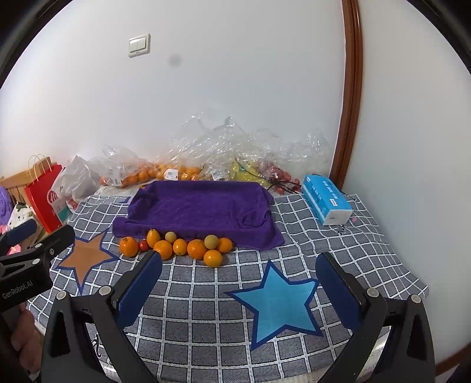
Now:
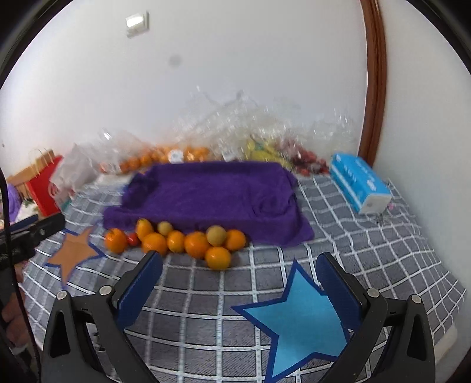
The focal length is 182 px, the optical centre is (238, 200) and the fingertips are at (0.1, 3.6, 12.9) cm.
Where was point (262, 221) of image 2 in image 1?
[245, 231]
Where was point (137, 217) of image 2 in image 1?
[147, 228]
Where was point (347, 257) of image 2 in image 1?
[310, 258]
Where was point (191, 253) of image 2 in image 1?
[192, 255]
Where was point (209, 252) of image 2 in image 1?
[206, 254]
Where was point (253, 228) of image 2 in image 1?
[238, 236]
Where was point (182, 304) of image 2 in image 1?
[188, 292]
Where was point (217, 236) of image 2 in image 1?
[212, 242]
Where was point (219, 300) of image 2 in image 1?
[215, 288]
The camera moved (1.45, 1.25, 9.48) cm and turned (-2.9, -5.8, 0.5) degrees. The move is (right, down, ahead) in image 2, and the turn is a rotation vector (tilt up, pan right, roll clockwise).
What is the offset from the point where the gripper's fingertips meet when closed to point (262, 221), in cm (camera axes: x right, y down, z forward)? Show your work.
In image 1: (245, 231)
Lens distortion: small
Corrected for the turn = (245, 231) rotated by (2.9, 5.8, -0.5) degrees = (264, 222)
Shift in x = 264 − 262 = 2 px, too small to triangulate
Estimated depth ≈ 27.0 cm
Right of the camera = (x − centre x) × depth ÷ focal length = (262 − 238) × 27.0 ÷ 182 = 3.6 cm
Down from the camera = (y − centre y) × depth ÷ focal length = (221 − 200) × 27.0 ÷ 182 = 3.1 cm
From the fingertips = (right, down, depth) − fingertips = (3.6, 3.1, 27.0) − (0.1, 3.6, 12.9) = (3.5, -0.5, 14.1) cm
Between the fingers? no
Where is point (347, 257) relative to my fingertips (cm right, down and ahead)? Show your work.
In image 1: (310, 258)
Lens distortion: too large to triangulate
Estimated depth ≈ 23.2 cm
Right of the camera ≈ 16.5 cm
Down from the camera ≈ 8.5 cm
From the fingertips = (right, down, depth) − fingertips = (16.5, 8.5, 23.2) − (0.1, 3.6, 12.9) = (16.4, 4.9, 10.3) cm
Between the fingers? no
